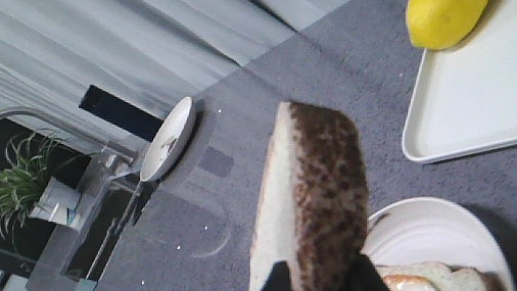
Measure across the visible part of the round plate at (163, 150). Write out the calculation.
Actual size ≈ 20.2 cm
Edge pixels: (145, 181), (192, 103)
Size in the image = √((192 − 145)² + (181 − 103)²) = 91 px
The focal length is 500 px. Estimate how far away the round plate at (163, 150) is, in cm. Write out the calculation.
Depth = focal length × actual size / size in the image = 500 × 20.2 / 91 = 111.0 cm
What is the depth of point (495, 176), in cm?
35.1
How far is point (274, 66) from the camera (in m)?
0.851
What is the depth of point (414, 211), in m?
0.370
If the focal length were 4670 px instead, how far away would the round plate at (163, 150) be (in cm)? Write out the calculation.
Depth = focal length × actual size / size in the image = 4670 × 20.2 / 91 = 1036.6 cm
